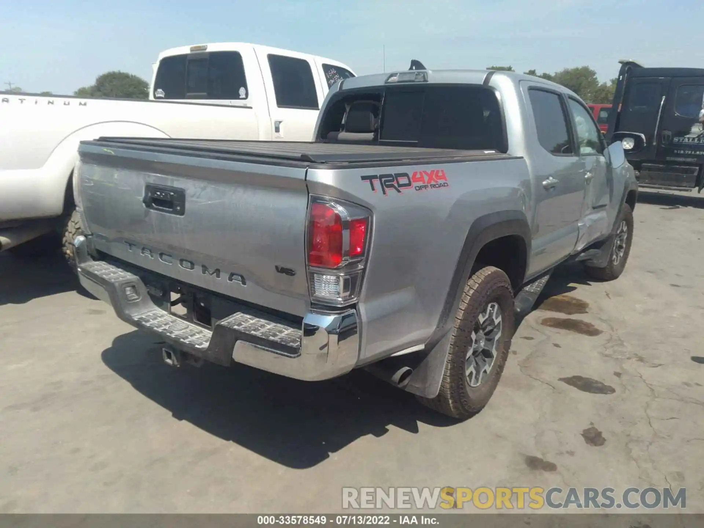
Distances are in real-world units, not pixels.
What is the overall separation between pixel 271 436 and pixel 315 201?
153 centimetres

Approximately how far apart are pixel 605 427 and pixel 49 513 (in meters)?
2.95

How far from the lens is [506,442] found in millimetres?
3178

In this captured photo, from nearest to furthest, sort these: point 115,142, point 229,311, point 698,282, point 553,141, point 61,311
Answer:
point 229,311
point 115,142
point 553,141
point 61,311
point 698,282

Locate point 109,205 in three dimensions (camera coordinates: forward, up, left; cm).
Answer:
(319, 33, 136)

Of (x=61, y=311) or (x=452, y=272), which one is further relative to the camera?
(x=61, y=311)

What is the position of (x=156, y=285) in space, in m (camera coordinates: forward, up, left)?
(3.10, -0.12, 1.07)

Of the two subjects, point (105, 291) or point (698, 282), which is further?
point (698, 282)

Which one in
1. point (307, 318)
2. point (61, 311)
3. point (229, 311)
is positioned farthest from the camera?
point (61, 311)

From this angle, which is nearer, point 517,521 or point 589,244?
point 517,521

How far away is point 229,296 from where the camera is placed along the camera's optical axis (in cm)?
274

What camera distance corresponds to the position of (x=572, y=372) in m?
4.05

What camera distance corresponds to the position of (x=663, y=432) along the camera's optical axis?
330 cm

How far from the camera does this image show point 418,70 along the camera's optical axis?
4.11m

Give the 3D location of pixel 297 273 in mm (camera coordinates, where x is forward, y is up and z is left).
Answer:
(2346, -39, 223)

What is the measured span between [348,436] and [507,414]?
1007 mm

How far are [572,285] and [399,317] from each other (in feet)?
13.9

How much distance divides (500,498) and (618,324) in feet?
9.52

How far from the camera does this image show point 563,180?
4148mm

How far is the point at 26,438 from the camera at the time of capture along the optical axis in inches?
120

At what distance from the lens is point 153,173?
9.51 ft

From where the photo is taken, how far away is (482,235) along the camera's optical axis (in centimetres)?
301

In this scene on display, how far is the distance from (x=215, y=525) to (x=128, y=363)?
71.7 inches
